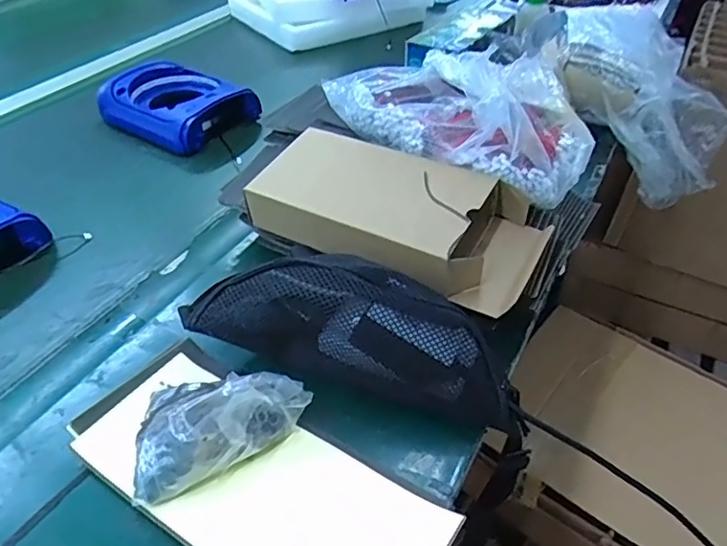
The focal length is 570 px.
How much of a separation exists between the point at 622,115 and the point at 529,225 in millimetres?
286

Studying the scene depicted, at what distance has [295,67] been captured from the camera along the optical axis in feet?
3.62

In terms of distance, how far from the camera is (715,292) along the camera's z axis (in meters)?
1.13

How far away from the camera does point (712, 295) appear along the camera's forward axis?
3.757 ft

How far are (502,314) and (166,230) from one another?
412 mm

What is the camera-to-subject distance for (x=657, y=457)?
996 millimetres

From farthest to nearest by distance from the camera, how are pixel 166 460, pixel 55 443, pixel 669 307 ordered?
pixel 669 307
pixel 55 443
pixel 166 460

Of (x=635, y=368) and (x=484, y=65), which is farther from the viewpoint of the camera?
(x=635, y=368)

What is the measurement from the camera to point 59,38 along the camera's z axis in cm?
130.5

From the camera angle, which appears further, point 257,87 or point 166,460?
point 257,87

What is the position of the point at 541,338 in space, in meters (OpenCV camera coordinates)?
(0.347, 0.128, 1.105)

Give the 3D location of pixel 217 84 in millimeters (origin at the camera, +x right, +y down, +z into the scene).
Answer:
(-227, -292, 882)

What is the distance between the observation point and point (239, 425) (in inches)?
16.99

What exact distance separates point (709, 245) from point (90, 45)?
4.560 ft

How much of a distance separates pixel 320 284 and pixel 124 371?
0.696 feet

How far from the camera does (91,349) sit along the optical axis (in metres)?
0.55

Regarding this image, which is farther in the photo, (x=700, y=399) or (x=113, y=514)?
(x=700, y=399)

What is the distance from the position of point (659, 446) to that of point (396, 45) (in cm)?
86.1

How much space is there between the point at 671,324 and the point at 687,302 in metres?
0.10

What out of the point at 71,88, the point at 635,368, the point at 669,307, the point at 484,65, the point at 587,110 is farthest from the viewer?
the point at 669,307

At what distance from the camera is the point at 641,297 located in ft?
4.16

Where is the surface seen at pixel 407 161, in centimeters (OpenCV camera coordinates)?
(4.5, -11.4, 58.1)

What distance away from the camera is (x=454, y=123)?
588 millimetres
